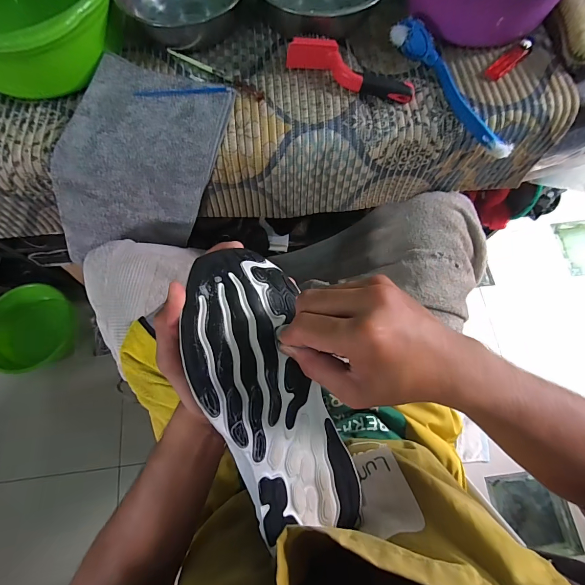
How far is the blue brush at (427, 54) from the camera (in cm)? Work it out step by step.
Edges: (399, 21), (500, 159)
True span parallel to the image plane ~ 23.0 cm
Span in the image = sqrt((500 - 399)**2 + (159 - 21)**2) = 171 px
Focal length ~ 320 px
Depth = focal length * true span / span in the image = 320 * 23.0 / 171 = 43.0 cm
